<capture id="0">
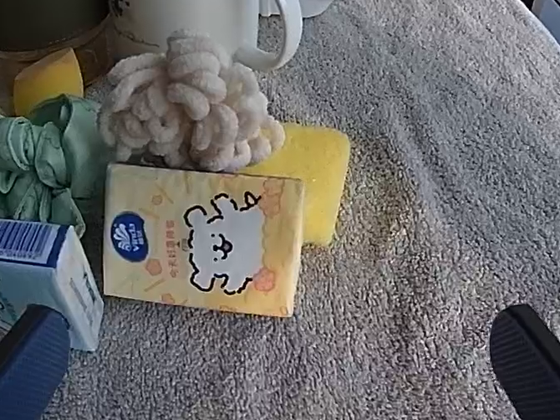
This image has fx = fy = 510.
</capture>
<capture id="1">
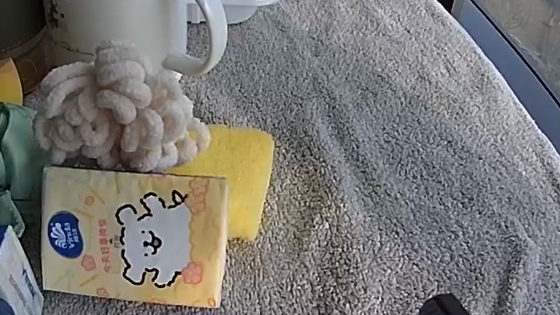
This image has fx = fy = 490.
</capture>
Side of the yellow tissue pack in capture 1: left.
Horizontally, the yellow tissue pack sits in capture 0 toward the left.
